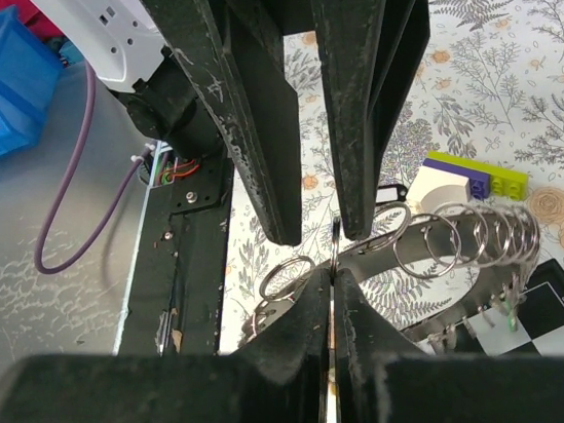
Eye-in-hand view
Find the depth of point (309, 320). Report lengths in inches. 3.8 in
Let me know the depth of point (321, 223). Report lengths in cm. 47.6 cm
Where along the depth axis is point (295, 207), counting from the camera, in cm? 14.7 cm
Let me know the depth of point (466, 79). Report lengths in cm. 48.8 cm
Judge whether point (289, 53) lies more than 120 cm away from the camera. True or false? false
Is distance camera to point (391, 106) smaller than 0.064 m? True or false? false
